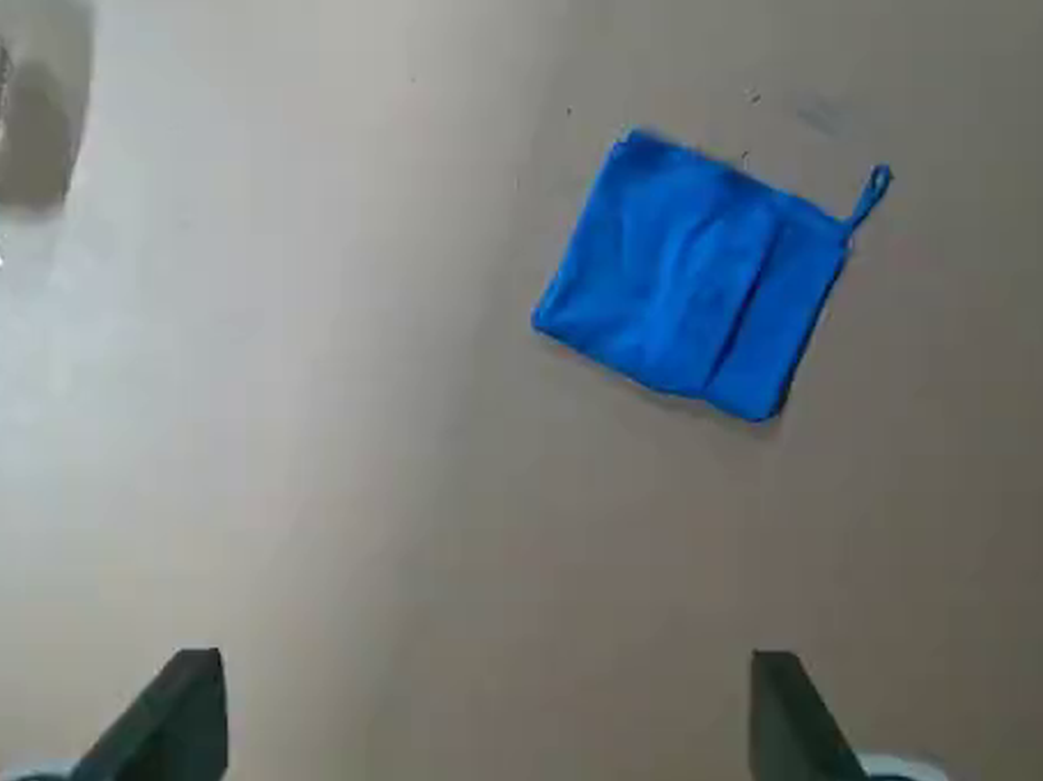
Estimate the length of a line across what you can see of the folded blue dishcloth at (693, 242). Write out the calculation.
Real span ≈ 17.2 cm
Edges: (590, 193), (824, 305)
Span in the image = √((824 − 590)² + (305 − 193)²) = 259 px
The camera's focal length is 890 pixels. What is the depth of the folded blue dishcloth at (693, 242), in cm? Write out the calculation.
Distance = focal length × real span ÷ span in the image = 890 × 17.2 ÷ 259 = 59.1 cm
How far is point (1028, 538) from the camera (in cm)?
61.1
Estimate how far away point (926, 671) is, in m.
0.625
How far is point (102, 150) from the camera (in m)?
0.590
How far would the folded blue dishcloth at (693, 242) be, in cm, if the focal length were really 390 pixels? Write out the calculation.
Distance = focal length × real span ÷ span in the image = 390 × 17.2 ÷ 259 = 25.9 cm
